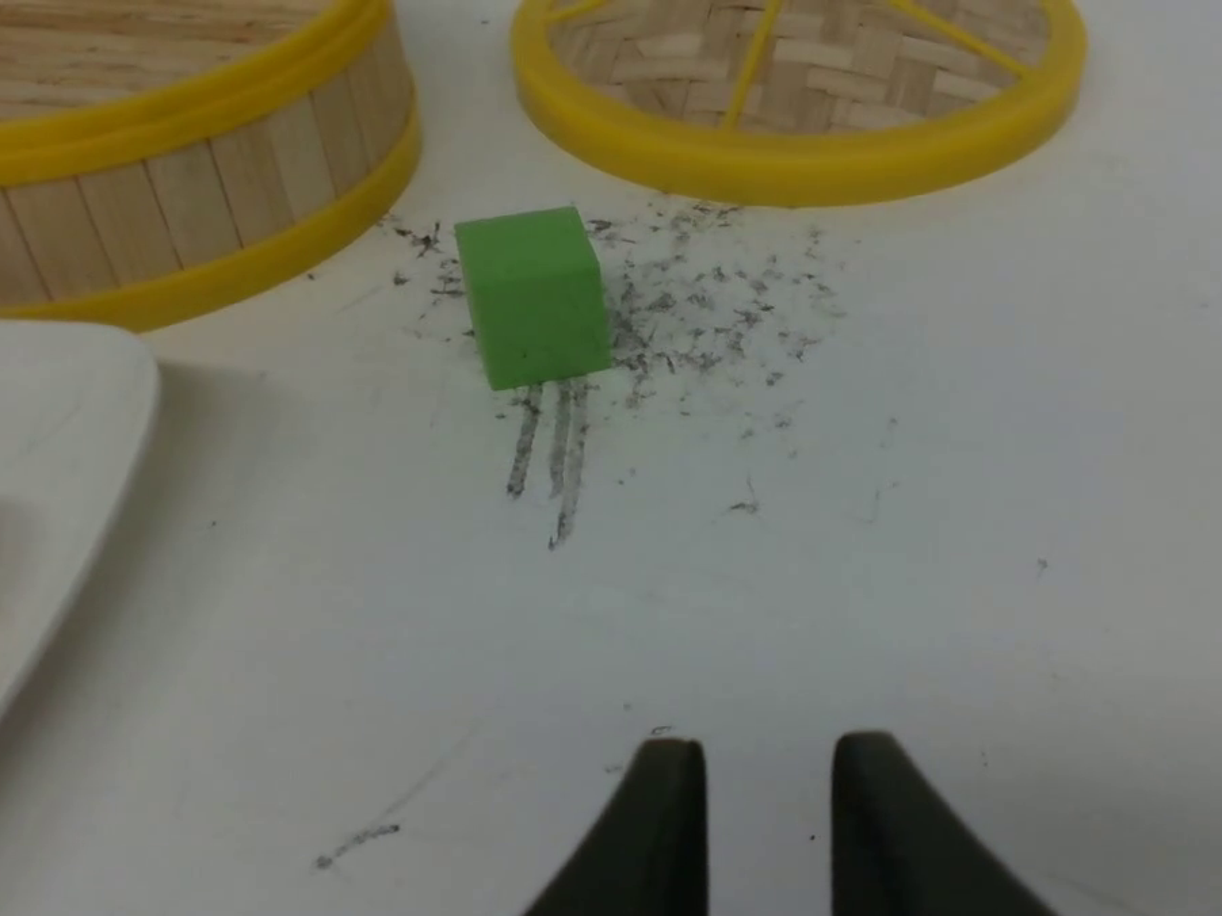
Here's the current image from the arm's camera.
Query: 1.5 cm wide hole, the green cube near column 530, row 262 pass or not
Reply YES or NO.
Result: NO
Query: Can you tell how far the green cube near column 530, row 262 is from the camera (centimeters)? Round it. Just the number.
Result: 32
